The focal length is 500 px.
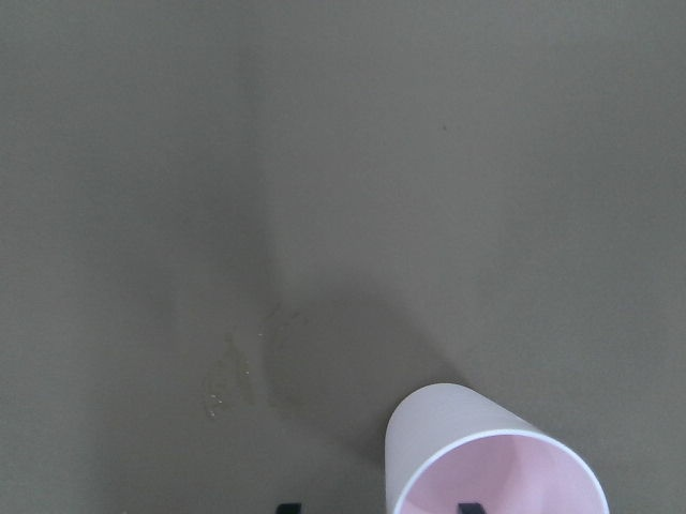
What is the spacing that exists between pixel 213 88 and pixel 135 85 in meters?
0.036

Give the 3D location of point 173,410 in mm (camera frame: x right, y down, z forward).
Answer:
(-84, 74, 246)

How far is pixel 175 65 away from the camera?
0.235 meters

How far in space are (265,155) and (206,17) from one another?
7.0cm

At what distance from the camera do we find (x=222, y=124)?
9.38 inches

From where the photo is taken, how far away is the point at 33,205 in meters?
0.235

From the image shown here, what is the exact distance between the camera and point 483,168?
24.7cm

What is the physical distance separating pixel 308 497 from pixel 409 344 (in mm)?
93

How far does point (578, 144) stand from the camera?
249 mm

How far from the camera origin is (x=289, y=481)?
0.252 metres

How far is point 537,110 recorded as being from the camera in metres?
0.247

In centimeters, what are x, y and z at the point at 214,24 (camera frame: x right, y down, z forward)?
(-6.1, -11.2, 23.5)

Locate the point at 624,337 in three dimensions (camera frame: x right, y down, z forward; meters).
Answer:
(0.145, 0.040, 0.257)

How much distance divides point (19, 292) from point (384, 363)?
7.06 inches

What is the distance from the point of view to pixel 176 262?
24.1cm

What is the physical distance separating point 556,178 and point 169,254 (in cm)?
19.4

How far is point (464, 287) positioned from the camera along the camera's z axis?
0.250 meters

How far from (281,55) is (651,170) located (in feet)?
0.635
